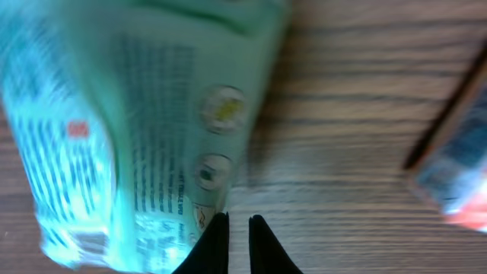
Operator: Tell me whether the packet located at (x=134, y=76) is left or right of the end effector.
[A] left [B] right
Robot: A
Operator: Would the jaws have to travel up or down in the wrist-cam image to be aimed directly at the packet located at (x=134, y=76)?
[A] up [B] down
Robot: A
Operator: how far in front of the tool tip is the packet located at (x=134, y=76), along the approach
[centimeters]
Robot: 1.0 cm
